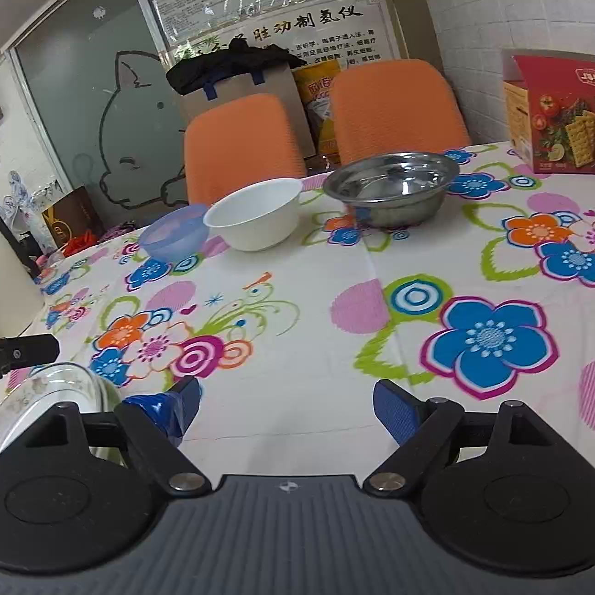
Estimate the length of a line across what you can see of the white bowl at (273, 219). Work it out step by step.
True size ~ 8.7 cm
Edge pixels: (218, 232), (298, 201)
Size in pixels = sqrt((298 - 218)**2 + (232 - 201)**2) = 86 px
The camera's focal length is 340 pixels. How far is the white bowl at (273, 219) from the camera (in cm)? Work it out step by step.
Distance from the camera = focal length * true size / size in pixels = 340 * 8.7 / 86 = 34.4 cm
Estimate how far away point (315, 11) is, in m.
0.952
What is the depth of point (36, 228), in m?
1.702
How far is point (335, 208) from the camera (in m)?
0.395
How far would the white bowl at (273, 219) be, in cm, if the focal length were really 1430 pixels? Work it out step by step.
Distance from the camera = focal length * true size / size in pixels = 1430 * 8.7 / 86 = 144.7 cm
